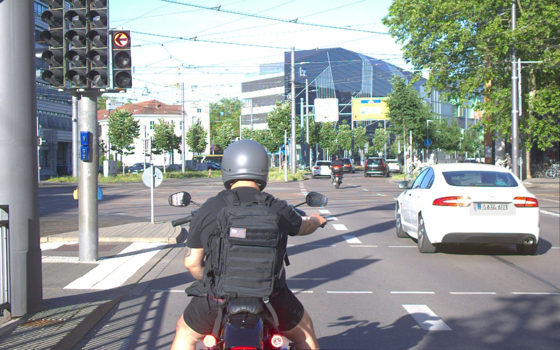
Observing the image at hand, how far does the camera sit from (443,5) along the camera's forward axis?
205 ft

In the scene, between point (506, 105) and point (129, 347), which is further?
point (506, 105)

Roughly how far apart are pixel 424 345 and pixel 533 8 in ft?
189

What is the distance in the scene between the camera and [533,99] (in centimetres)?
6379

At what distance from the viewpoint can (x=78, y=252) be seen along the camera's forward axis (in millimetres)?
15384

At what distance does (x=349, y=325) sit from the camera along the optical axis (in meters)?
9.05

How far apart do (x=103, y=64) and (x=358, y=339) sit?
680 cm

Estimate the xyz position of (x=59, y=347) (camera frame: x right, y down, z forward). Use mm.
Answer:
(-1623, 1296, 7408)

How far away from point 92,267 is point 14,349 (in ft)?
19.7

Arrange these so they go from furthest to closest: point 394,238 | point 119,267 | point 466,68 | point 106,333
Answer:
point 466,68 → point 394,238 → point 119,267 → point 106,333

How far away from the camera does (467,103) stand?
70613 millimetres

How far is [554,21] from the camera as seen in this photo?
6166 cm

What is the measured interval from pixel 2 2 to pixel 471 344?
16.2ft

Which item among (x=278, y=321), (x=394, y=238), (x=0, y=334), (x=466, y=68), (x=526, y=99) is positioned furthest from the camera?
(x=466, y=68)

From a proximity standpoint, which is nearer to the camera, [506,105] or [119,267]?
[119,267]

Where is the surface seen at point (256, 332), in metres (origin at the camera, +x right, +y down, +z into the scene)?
(-0.11, 0.79, 4.94)

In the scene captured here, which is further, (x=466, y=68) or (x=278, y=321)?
(x=466, y=68)

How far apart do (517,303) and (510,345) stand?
7.64ft

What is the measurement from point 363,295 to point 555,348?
317cm

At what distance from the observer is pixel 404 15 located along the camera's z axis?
65.1 metres

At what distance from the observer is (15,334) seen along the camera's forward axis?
790cm

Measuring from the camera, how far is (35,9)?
8.78m

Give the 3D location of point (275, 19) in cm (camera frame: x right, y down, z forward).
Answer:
(-9, -434, 2866)
